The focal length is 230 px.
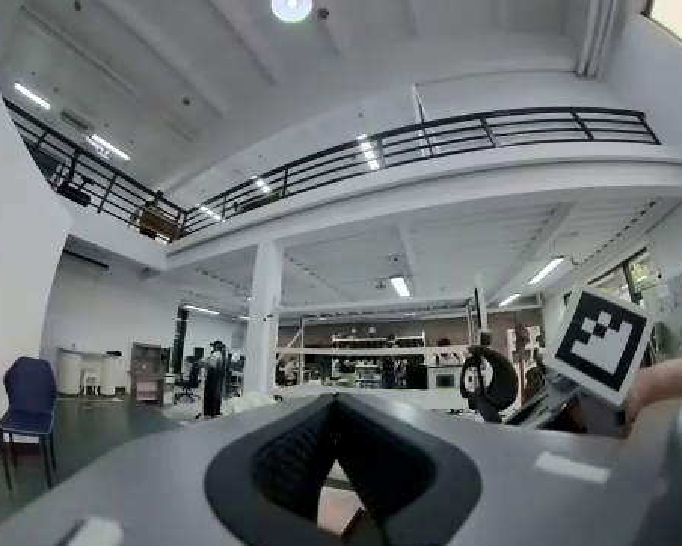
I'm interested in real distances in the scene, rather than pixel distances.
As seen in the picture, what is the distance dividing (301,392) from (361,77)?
5.134 meters

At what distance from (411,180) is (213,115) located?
5.317 meters

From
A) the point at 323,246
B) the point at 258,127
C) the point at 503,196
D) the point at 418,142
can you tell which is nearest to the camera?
the point at 503,196

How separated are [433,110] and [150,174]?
25.491ft

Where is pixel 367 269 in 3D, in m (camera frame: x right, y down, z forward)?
(0.480, -0.071, 4.144)

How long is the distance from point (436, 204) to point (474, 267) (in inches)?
105.45

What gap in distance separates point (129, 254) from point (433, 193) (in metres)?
4.302

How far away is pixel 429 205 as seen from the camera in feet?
6.441

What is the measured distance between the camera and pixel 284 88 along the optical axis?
13.571 feet

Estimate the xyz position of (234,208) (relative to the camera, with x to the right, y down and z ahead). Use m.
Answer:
(-1.942, -1.193, 3.910)

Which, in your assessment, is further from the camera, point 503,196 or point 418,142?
point 418,142

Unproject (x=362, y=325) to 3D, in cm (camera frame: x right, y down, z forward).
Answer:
(74.3, 176.5, 758.0)

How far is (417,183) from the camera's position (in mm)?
2081

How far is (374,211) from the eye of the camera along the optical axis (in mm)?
2151

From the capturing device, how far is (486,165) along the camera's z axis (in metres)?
1.806

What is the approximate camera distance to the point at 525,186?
5.512ft

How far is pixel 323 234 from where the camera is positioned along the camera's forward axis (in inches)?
96.31

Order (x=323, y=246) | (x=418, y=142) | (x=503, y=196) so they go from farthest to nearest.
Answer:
1. (x=323, y=246)
2. (x=418, y=142)
3. (x=503, y=196)

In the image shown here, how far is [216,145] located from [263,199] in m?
2.798

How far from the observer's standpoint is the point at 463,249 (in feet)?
11.056

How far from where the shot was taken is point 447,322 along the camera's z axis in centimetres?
689.4

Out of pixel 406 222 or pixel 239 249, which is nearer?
pixel 406 222

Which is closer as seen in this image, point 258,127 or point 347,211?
point 347,211
